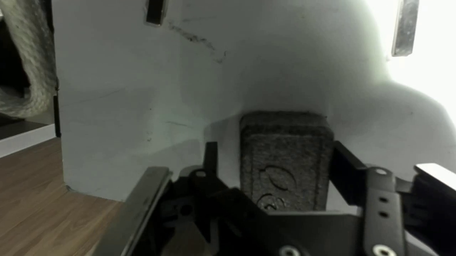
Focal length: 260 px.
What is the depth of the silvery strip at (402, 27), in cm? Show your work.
True size ≈ 1.1 cm
Opposite edges: (394, 26), (415, 29)
Apparent size = √((415 − 394)² + (29 − 26)²) = 21 px
Distance = focal length × true size / apparent size = 260 × 1.1 / 21 = 13.6 cm
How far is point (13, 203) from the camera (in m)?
0.573
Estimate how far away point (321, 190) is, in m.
0.139
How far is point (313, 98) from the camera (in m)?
0.158
